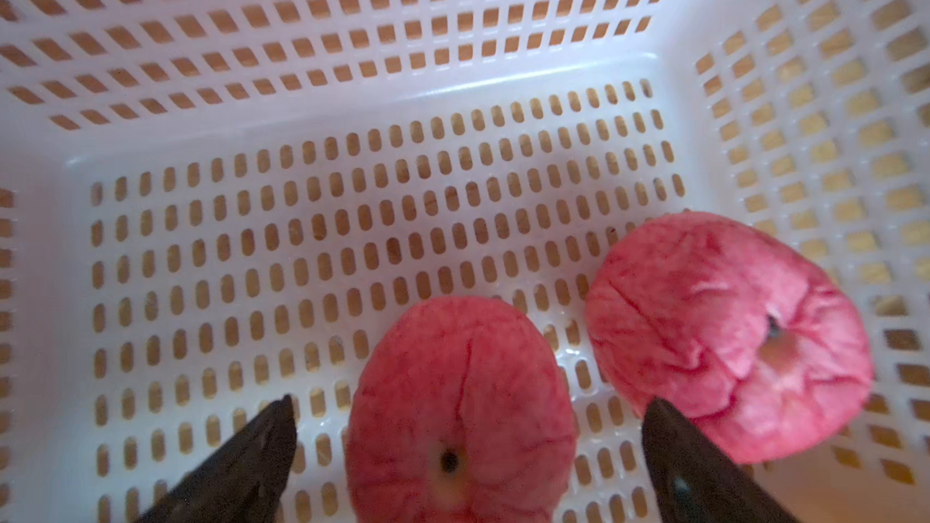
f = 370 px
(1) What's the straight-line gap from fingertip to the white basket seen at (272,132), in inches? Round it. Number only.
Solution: 5
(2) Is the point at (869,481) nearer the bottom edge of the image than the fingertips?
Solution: Yes.
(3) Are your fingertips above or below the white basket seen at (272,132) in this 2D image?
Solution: Below.
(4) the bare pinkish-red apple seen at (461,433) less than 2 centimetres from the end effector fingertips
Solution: Yes.
